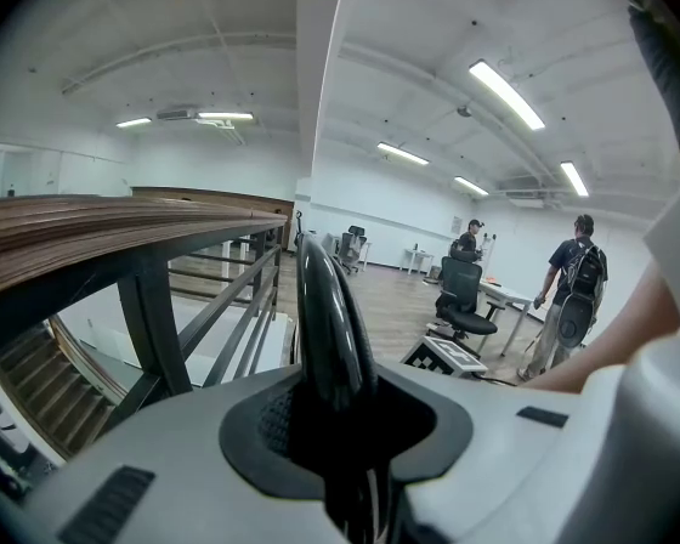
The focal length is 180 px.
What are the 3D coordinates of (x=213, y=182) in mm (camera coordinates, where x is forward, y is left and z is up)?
(4097, 3444, 2434)

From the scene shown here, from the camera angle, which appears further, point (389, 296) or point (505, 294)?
point (389, 296)

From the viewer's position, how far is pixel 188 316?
1.250 m

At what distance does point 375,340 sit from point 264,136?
537.6cm

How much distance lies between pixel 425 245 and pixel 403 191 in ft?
6.409

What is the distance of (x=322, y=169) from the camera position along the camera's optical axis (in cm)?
460.2

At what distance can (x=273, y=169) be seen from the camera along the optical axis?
434.2 centimetres

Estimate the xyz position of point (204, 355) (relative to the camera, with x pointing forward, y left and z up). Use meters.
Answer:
(1.037, 0.942, -0.581)

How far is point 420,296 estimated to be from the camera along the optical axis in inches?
137.44

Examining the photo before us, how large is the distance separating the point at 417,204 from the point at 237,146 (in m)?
5.462

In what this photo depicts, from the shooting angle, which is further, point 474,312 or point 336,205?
point 336,205

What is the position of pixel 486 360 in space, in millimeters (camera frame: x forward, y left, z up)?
(1635, -1662, -1001)

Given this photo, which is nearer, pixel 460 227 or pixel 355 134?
pixel 355 134

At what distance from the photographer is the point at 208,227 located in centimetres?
27.0

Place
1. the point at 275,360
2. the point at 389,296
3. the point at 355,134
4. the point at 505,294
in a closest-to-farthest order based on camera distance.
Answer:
1. the point at 275,360
2. the point at 505,294
3. the point at 389,296
4. the point at 355,134

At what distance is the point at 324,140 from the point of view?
13.426ft

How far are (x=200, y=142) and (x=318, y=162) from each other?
11.036 feet

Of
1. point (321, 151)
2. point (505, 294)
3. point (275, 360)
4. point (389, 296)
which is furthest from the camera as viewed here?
point (321, 151)

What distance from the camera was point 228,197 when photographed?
14.232 ft

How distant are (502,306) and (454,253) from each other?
79.8 cm

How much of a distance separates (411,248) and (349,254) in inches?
110.59

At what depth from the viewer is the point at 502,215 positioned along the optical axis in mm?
4486

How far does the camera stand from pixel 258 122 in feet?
10.991
